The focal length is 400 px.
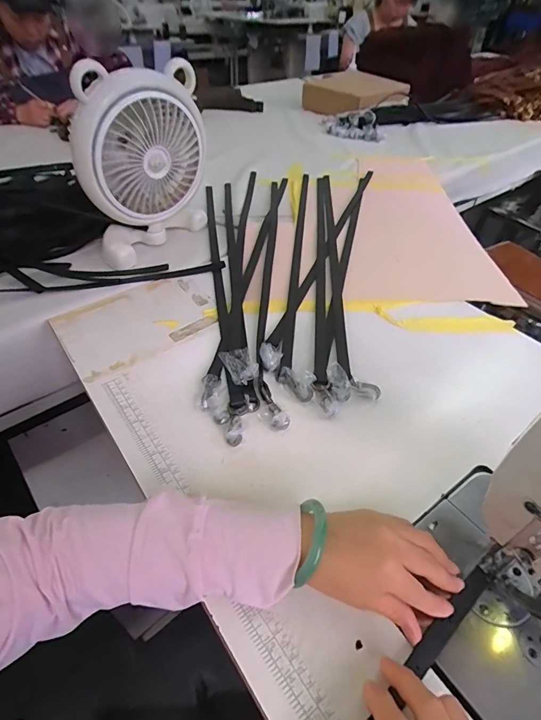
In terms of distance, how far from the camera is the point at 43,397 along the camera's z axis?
65.6 centimetres

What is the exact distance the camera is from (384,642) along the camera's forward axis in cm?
30.4

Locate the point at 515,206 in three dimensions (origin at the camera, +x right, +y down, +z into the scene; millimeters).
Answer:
(943, -591, 1541)

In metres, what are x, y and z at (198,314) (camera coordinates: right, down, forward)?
(-0.106, -0.067, 0.587)

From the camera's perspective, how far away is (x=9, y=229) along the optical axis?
691mm

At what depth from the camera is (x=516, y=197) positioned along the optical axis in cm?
151.0

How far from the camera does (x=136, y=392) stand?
483 millimetres

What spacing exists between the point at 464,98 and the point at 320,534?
1.886 m

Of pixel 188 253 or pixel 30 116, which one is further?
pixel 30 116

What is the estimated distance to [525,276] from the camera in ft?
3.790

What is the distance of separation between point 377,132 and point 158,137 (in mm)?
838

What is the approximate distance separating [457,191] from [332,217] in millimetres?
518

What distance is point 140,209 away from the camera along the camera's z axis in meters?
0.702

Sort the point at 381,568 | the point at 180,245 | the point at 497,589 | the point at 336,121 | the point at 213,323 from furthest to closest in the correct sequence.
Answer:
the point at 336,121 → the point at 180,245 → the point at 213,323 → the point at 497,589 → the point at 381,568

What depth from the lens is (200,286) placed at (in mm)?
637

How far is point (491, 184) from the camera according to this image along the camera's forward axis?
122.4 cm

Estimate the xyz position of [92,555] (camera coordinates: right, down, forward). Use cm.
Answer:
(-13.9, 15.3, 31.3)

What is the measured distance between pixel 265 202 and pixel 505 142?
97.1 centimetres

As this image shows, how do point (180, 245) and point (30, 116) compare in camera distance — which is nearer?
point (180, 245)

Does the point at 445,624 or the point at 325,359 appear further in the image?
the point at 325,359

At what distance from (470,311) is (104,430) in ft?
2.184

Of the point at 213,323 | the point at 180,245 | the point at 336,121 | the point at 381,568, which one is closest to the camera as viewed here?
the point at 381,568

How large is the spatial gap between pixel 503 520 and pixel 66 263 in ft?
2.396
